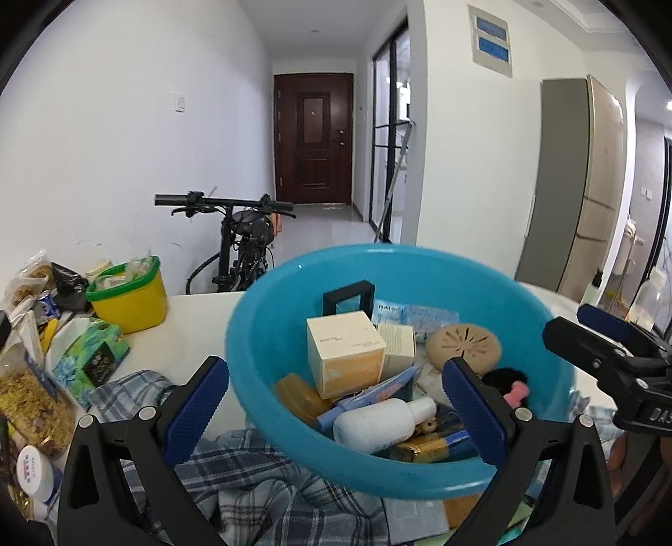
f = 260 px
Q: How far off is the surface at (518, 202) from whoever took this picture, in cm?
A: Roughly 140.7 cm.
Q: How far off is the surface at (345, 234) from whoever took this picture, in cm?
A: Roughly 294.1 cm.
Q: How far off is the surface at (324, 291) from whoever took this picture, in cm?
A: Roughly 33.9 cm.
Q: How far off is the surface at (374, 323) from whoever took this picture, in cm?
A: Roughly 32.8 cm.
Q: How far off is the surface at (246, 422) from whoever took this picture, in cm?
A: Roughly 22.2 cm.
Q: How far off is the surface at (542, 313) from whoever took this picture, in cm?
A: Roughly 22.4 cm.
